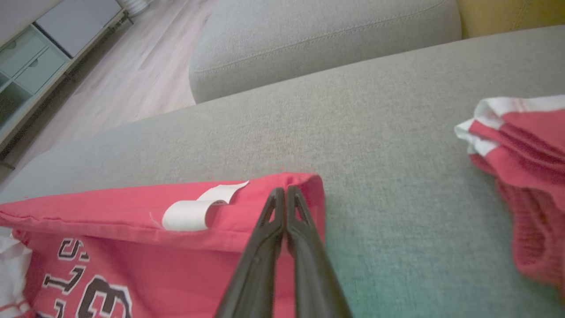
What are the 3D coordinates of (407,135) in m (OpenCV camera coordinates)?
(0.101, -0.033, 0.175)

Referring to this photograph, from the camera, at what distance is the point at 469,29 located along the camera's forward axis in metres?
0.362

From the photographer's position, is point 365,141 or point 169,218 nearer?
point 169,218

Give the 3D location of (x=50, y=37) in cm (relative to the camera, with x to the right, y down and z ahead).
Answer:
(-181.0, -108.4, 157.0)

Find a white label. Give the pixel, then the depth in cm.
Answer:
[193, 212], 11.2 cm

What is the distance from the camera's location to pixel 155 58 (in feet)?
4.948

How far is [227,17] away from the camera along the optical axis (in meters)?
0.487

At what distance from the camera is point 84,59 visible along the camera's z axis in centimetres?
208.8

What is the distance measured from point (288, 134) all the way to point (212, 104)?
0.543 feet

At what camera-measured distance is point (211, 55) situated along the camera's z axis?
0.452 m

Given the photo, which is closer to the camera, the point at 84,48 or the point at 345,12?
the point at 345,12

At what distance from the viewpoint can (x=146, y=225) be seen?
0.120m

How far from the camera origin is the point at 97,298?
17.3 centimetres

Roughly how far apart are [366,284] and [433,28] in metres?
0.437

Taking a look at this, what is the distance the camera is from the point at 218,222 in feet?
0.367

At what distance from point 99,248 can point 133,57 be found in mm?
2079

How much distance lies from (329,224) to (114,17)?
3076mm

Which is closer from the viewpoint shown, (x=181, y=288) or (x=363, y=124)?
(x=181, y=288)
